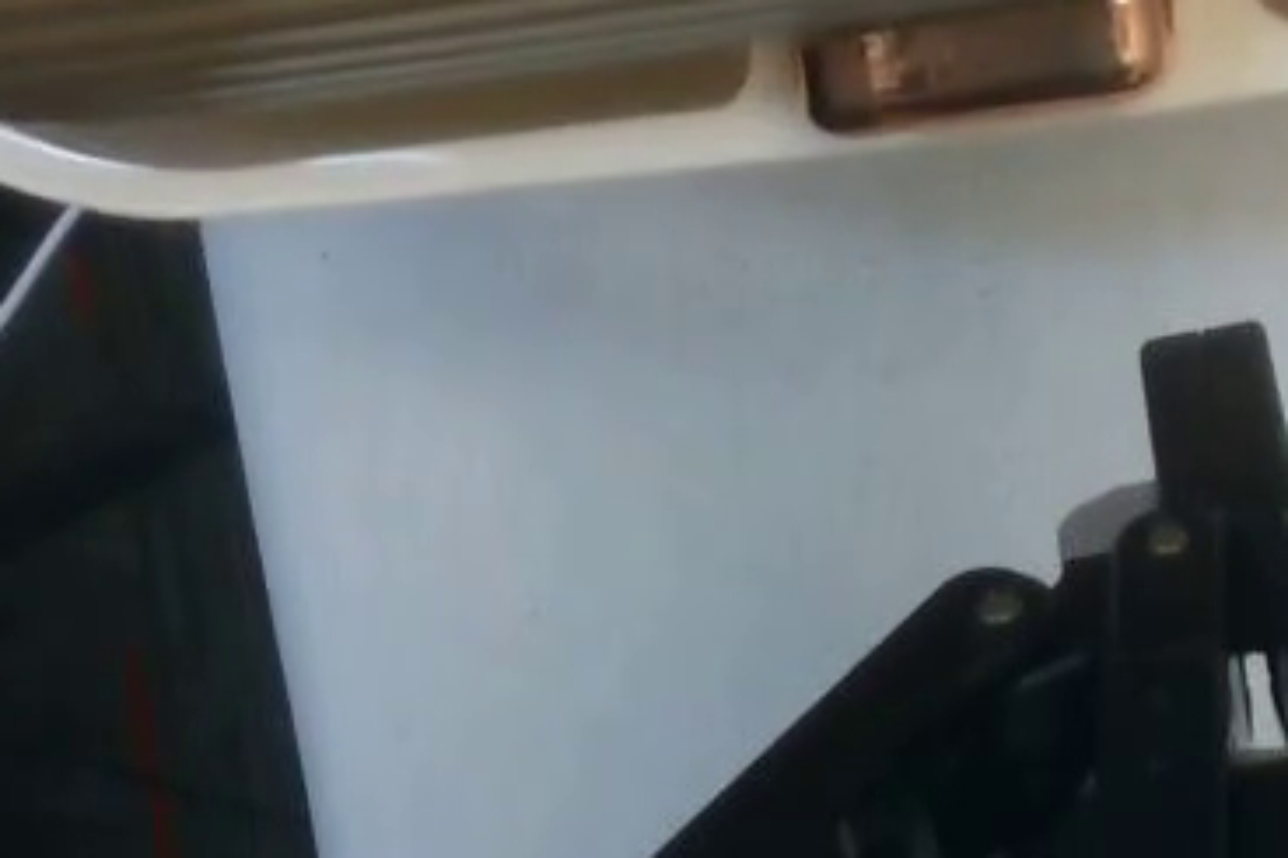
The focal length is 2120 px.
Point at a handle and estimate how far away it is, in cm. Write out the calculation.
Pixel: (981, 57)
Edges: (807, 86), (1170, 33)
Apparent span = √((1170 - 807)² + (86 - 33)²) = 367 px
Actual span ≈ 4.2 cm
Depth = focal length · actual span / apparent span = 2120 · 4.2 / 367 = 24.3 cm
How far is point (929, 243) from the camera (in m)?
0.41
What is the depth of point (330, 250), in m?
0.43
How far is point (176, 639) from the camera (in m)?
1.45
